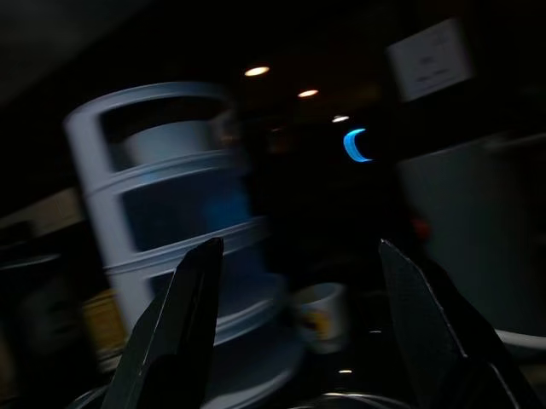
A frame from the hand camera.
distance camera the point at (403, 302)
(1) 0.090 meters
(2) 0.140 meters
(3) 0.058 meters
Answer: 1
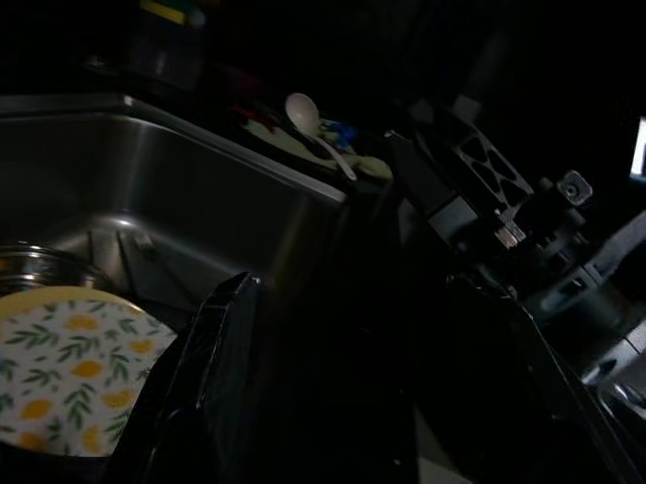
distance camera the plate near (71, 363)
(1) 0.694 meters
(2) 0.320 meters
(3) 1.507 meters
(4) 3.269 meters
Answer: 2
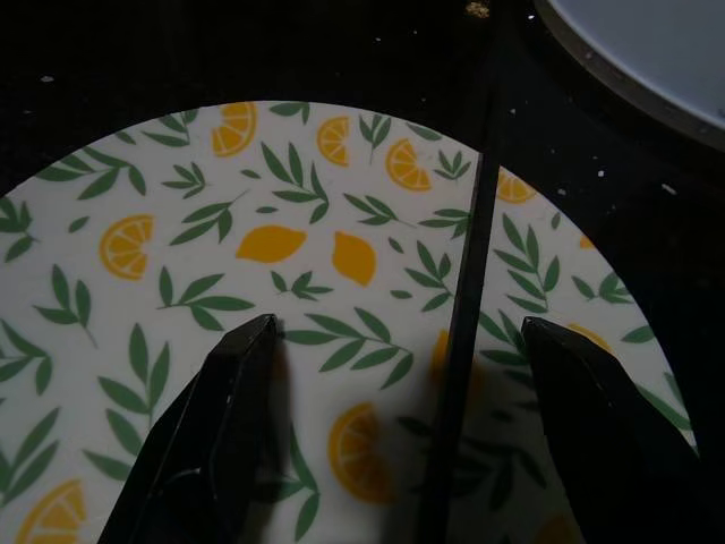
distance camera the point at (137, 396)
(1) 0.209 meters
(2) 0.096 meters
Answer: 2
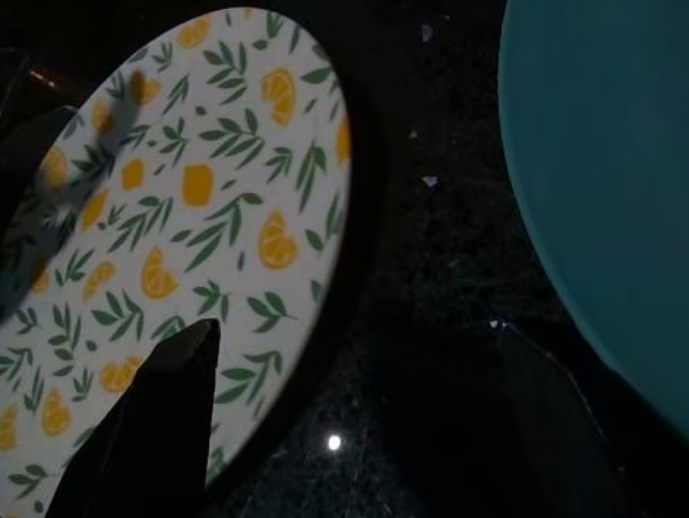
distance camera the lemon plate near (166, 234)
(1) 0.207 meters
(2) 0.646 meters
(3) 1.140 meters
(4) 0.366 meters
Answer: 1
